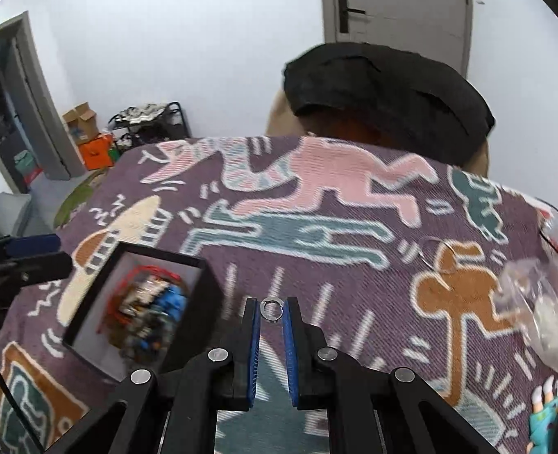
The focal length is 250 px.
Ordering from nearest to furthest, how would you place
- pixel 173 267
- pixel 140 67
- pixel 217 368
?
pixel 217 368 < pixel 173 267 < pixel 140 67

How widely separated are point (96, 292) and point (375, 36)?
5.250 ft

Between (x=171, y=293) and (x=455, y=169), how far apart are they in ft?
1.314

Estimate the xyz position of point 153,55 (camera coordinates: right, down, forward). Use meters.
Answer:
(-0.874, -1.242, 1.329)

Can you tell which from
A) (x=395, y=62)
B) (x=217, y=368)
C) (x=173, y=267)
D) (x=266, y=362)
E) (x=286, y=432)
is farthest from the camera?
(x=395, y=62)

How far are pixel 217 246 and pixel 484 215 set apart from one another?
366 millimetres

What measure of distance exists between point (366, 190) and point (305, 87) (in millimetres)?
286

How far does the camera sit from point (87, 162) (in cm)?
201.2

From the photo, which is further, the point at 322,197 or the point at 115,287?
the point at 322,197

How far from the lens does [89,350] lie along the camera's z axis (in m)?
0.156

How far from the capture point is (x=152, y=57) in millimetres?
1340

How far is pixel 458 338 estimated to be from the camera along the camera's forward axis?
0.174 m

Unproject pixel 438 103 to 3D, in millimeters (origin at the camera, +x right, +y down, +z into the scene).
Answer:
(321, -251, 389)

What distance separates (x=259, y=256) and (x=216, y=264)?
0.046 m

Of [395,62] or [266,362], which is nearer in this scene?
[266,362]

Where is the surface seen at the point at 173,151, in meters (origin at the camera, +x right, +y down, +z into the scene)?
(-0.185, -0.136, 0.406)

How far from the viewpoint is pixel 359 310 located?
0.684 feet

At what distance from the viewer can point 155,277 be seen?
0.690 ft

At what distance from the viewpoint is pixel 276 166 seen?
14.25 inches

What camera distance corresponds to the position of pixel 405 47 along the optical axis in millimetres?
1039

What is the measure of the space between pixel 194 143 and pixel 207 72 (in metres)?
1.396

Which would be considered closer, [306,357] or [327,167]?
[306,357]

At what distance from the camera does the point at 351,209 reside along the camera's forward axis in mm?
300
